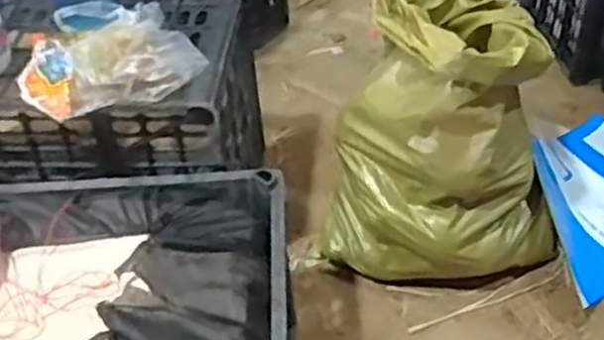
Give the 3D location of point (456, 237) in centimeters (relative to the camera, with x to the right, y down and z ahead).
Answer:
(21.9, 9.6, 108.3)

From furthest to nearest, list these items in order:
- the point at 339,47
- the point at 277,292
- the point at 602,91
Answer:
the point at 339,47, the point at 602,91, the point at 277,292

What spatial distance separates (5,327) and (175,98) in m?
0.326

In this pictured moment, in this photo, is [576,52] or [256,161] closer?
[256,161]

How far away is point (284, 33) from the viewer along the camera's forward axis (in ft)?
5.548

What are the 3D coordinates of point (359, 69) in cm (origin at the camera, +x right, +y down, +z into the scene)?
(11.6, -20.0, 155.0)

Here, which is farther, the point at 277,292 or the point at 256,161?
the point at 256,161

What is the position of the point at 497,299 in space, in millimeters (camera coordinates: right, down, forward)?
(293, 196, 1146)

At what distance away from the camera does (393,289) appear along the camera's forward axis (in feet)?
3.811

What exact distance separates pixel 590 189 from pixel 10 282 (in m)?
0.893

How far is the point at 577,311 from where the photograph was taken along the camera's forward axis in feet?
3.639

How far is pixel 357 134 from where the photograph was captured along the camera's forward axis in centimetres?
110.6

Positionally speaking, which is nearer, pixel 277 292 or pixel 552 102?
pixel 277 292

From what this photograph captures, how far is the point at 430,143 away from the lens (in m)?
1.007

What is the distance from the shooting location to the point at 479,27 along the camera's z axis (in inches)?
42.17

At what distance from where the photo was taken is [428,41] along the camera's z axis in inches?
37.32

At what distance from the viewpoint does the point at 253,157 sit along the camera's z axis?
1268 mm

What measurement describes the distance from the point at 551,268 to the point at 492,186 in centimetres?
24.6

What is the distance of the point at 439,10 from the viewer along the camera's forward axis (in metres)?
1.144

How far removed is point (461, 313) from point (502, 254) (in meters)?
0.106

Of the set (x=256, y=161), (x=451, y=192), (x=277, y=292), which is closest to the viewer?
(x=277, y=292)

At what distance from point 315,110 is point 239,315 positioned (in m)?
0.659

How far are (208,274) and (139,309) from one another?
0.290ft
